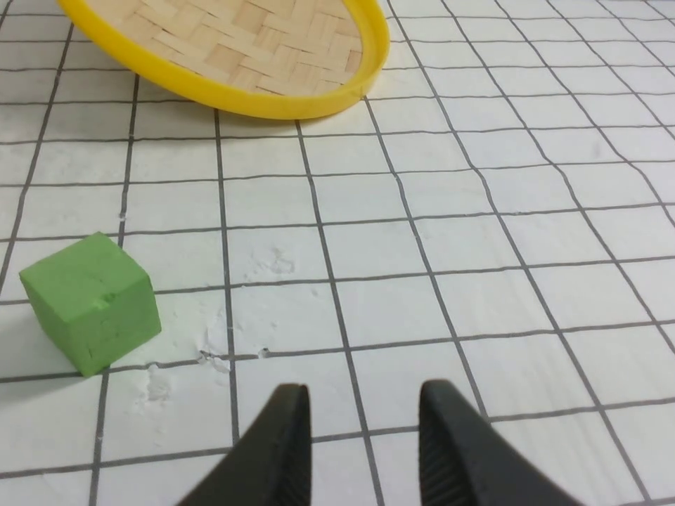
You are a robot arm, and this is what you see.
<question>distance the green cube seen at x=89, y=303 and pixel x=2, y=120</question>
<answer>19.2 cm.</answer>
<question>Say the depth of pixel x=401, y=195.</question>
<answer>34.2 cm.</answer>
